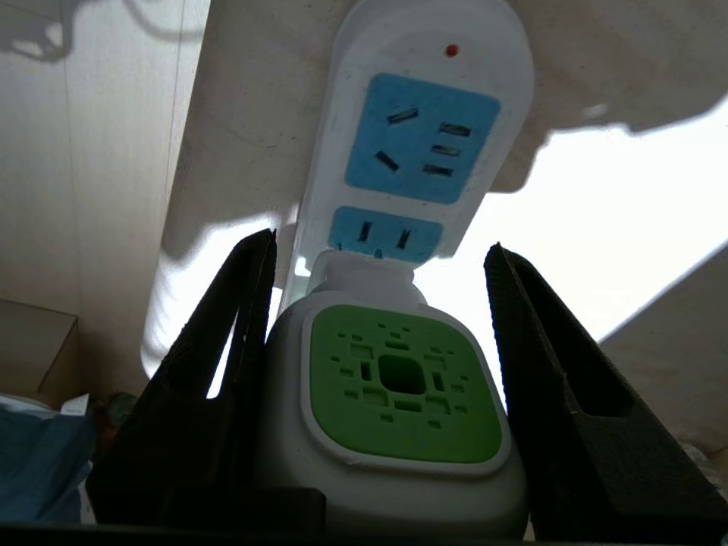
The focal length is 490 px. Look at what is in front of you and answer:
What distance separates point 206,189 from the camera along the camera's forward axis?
18.9 cm

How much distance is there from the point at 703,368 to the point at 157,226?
1160 mm

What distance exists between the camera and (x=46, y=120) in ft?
3.263

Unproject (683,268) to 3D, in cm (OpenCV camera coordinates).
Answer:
(13.5, -0.2, 21.4)

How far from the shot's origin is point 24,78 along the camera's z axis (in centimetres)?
93.7

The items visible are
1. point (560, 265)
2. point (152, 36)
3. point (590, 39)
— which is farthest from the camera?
point (152, 36)

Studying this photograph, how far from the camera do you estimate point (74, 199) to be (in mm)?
1125

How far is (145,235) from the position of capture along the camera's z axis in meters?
1.198

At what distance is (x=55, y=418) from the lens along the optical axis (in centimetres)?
110.3

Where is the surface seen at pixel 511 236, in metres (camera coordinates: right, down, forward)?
(0.059, -0.015, 0.200)

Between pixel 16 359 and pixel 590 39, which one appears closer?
pixel 590 39

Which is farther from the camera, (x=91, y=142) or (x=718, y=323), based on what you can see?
(x=91, y=142)

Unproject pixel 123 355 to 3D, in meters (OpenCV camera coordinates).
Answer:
(-0.761, 0.259, 1.495)

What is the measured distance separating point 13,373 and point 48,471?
0.353 metres

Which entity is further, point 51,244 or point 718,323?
point 51,244

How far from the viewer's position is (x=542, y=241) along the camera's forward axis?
0.669ft

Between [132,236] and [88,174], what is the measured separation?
185 mm

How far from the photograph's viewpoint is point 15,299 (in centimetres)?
133.2

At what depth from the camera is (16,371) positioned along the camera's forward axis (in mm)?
1239

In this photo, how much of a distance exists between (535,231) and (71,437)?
4.024 ft

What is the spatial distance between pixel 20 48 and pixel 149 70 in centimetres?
24.2

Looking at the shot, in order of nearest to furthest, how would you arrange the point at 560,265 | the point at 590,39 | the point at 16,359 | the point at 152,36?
the point at 590,39 < the point at 560,265 < the point at 152,36 < the point at 16,359

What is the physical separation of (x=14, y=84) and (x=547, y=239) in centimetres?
113.6
